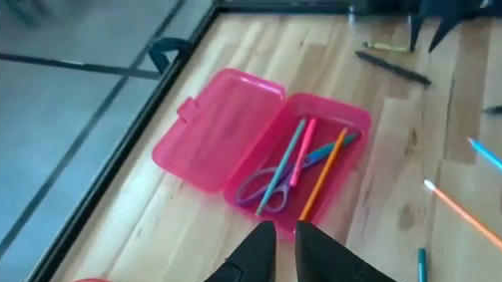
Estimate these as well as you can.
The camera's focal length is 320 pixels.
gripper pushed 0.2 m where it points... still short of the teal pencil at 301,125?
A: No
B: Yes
B

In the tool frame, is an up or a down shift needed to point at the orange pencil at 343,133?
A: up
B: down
B

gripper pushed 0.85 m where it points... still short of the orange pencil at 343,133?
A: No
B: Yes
A

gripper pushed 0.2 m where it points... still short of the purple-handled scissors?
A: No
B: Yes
B

